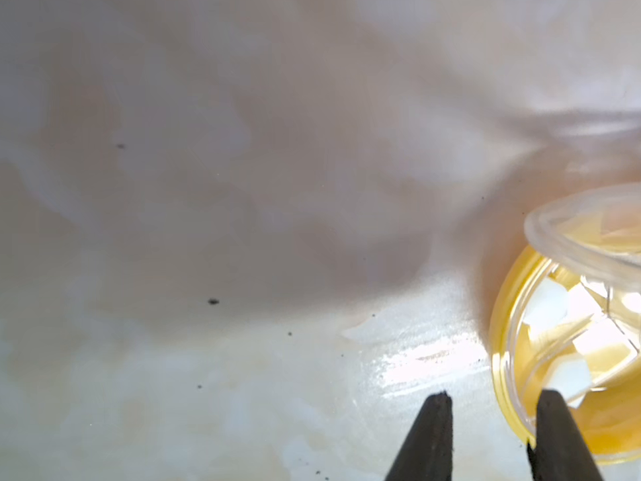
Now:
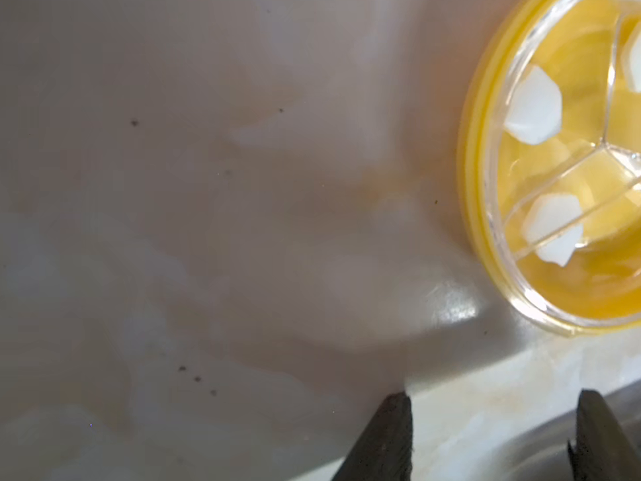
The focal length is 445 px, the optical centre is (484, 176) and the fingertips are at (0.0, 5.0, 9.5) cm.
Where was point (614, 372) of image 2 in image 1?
[631, 473]
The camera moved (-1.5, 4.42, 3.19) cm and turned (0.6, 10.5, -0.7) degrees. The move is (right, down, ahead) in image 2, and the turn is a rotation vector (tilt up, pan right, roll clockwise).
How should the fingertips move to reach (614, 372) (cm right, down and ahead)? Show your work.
Match in image 1: (631, 473)
Lens distortion: small, but non-square pixels can throw off triangulation
Depth ~ 12.0 cm
Right of the camera ~ 3.5 cm
Down from the camera ~ 5.0 cm
Offset = (right, down, depth) - fingertips = (3.5, 5.0, 12.0) - (0.0, 5.0, 9.5) = (3.5, 0.0, 2.5) cm
If I closed now, would that point be between the fingertips? no
